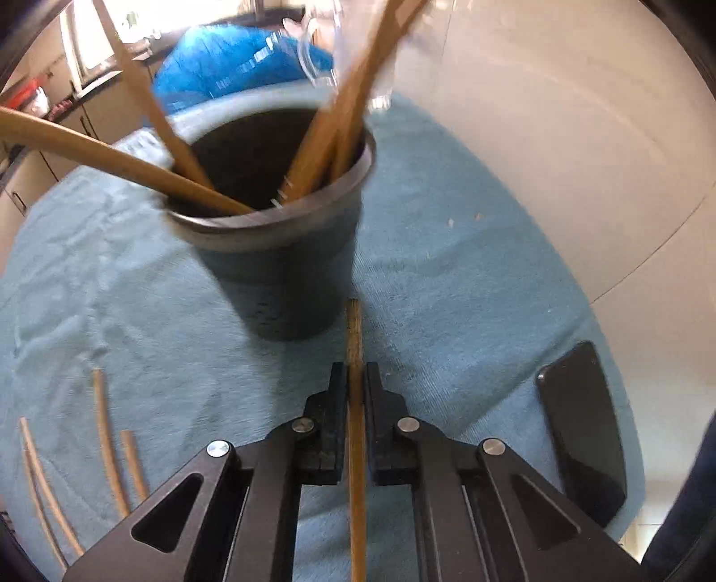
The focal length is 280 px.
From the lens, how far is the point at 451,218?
206 mm

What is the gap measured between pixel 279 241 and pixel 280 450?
0.200ft

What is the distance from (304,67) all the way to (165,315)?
1.109ft

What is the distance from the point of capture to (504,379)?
14.7 cm

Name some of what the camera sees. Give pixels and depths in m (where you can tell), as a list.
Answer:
- dark cup (278, 251): 0.084 m
- black phone (582, 425)
- blue cloth (470, 269): 0.184 m

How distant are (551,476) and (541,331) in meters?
0.103

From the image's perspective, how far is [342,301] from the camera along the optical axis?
0.151 m

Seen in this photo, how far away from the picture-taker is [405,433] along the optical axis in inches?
2.88

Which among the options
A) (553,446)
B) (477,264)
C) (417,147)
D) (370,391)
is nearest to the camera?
(370,391)

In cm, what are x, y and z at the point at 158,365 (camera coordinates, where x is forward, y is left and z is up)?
(13.5, 12.2, -4.1)

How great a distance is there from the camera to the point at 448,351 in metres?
0.154

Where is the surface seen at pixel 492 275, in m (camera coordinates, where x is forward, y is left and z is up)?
(0.183, -0.100, 0.018)

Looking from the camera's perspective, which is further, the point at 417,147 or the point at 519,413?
the point at 417,147

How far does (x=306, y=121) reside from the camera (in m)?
0.105

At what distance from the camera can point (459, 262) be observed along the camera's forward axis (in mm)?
186

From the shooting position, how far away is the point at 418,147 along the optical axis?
0.830 ft

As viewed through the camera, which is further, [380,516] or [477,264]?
[477,264]

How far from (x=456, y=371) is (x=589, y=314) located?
0.150 metres
